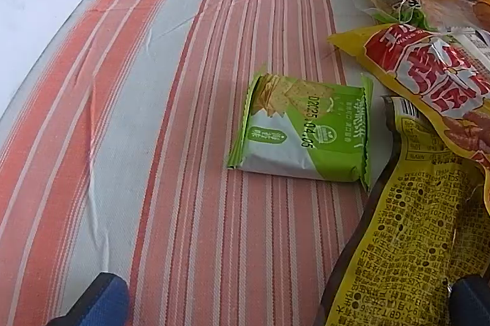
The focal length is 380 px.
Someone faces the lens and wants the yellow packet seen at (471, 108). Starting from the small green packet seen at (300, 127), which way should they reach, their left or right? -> Left.
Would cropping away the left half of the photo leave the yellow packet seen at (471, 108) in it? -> Yes.
